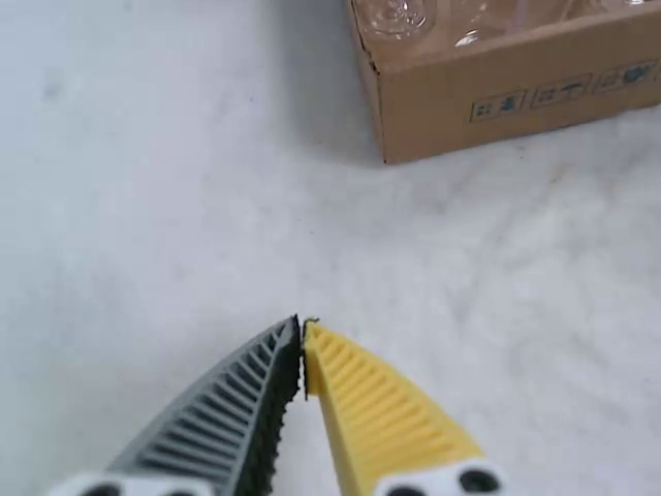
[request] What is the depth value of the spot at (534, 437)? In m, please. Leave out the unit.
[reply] 0.151
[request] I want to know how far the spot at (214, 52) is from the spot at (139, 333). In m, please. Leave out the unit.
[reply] 0.151
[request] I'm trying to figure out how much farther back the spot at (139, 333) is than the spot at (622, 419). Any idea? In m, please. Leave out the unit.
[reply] 0.037
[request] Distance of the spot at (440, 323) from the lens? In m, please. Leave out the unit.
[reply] 0.170
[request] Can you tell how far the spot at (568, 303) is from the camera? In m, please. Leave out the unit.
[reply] 0.167
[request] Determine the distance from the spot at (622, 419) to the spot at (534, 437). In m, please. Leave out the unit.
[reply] 0.028
